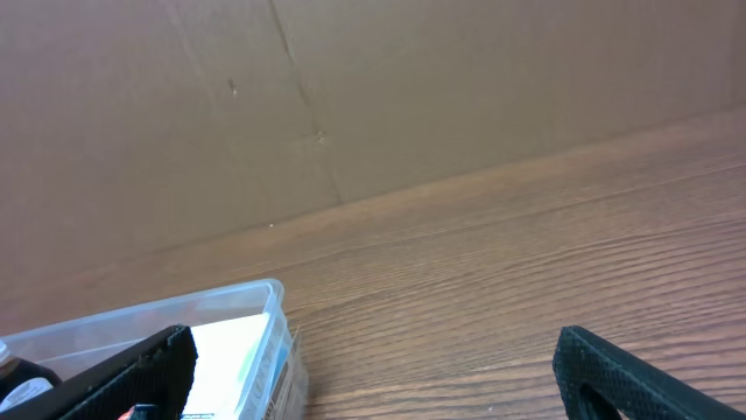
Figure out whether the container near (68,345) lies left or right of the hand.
left
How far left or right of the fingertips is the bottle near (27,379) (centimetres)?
left 30.3 cm
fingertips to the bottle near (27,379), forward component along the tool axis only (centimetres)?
16.4 cm
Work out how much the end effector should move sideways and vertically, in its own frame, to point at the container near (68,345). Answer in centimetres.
left 26.9 cm, down 17.8 cm
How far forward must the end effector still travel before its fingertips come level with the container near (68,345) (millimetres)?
178 mm
